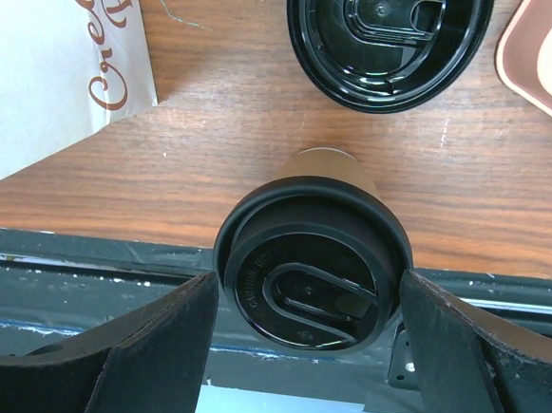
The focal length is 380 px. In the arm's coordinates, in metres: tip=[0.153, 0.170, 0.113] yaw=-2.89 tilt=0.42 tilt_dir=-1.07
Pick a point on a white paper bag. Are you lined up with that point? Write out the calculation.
White paper bag: at (77, 71)
Spot straight below the gripper: (308, 278)
Error right in the picture ≈ -0.100 m
Error up in the picture ≈ 0.074 m
Picture right, in the arm's axes = (cos(yaw), sin(yaw)) = (cos(-2.89), sin(-2.89)) = (-0.969, -0.249)
Picture up, in the arm's axes = (-sin(yaw), cos(yaw)) = (0.249, -0.969)
Move = error right × picture right + error up × picture up = -0.100 × (-0.969, -0.249) + 0.074 × (0.249, -0.969) = (0.115, -0.047) m
Goal = tip + move = (0.153, 0.170) + (0.115, -0.047) = (0.268, 0.123) m
Length of the move = √(0.115² + (-0.047)²) = 0.124 m
Lined up (within 0.02 m)? 0.124 ≥ 0.02, so no
